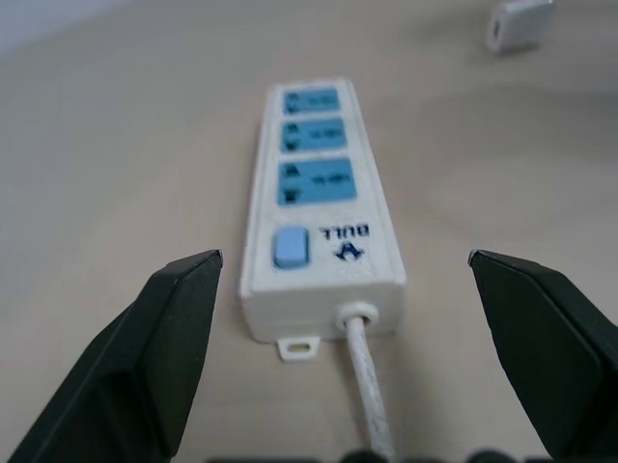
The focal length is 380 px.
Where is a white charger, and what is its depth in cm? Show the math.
Position in the image: (521, 24)
Edges: (488, 27), (546, 27)
Apparent size = 546 - 488 = 58 px
Actual size ≈ 4.7 cm
Distance from the camera = focal length * actual size / apparent size = 380 * 4.7 / 58 = 30.8 cm
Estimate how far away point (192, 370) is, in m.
0.080
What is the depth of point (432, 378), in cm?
13.8
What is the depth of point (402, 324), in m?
0.156
